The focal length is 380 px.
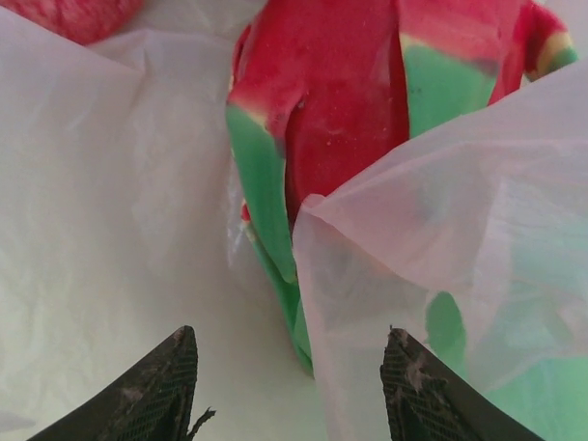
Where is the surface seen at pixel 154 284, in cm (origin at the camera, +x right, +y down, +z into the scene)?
(-5.8, 2.6, 15.6)

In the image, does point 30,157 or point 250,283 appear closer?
point 30,157

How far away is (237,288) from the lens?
16.9 cm

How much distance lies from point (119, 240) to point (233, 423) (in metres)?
0.094

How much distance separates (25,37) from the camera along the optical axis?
0.140 m

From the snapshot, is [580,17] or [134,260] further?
[580,17]

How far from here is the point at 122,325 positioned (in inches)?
5.96

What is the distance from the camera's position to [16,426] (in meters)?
0.138

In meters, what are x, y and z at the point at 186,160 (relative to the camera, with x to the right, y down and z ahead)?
(-0.046, -0.026, 0.162)

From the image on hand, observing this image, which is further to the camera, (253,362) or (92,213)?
(253,362)

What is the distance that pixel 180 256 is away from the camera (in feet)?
0.526

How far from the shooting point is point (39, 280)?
0.141 metres

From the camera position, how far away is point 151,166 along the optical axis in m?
0.157

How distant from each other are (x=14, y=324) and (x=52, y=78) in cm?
9.4

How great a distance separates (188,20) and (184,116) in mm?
42

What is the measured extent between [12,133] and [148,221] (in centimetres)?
5.8

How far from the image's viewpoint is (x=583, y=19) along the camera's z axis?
26.3 centimetres
